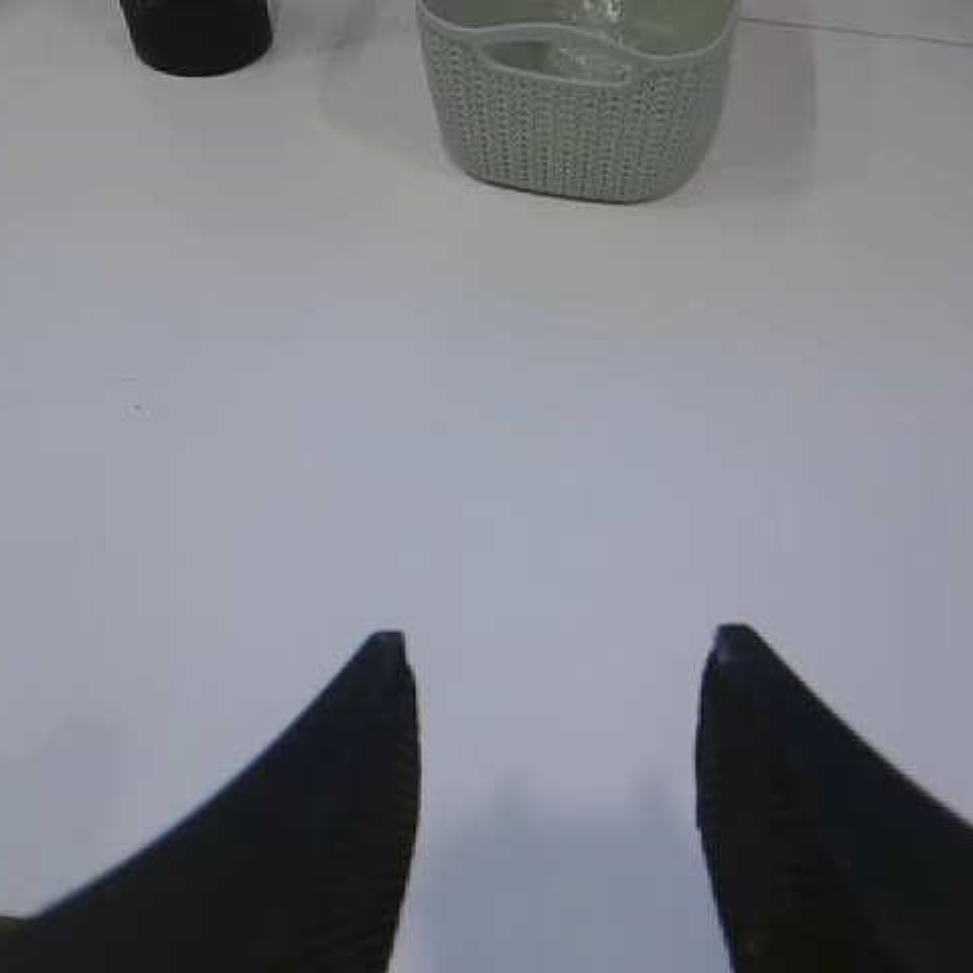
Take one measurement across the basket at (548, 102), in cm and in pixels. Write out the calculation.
Actual span ≈ 14.0 cm
Edges: (434, 101), (720, 101)
Span in pixels = 720 - 434 = 286 px
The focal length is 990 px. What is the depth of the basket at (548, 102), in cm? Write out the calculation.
Depth = focal length · actual span / span in pixels = 990 · 14.0 / 286 = 48.5 cm
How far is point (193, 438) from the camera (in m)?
0.411
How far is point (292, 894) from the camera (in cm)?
6.8
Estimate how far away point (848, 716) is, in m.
0.353
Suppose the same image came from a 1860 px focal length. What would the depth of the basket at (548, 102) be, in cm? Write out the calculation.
Depth = focal length · actual span / span in pixels = 1860 · 14.0 / 286 = 91.0 cm
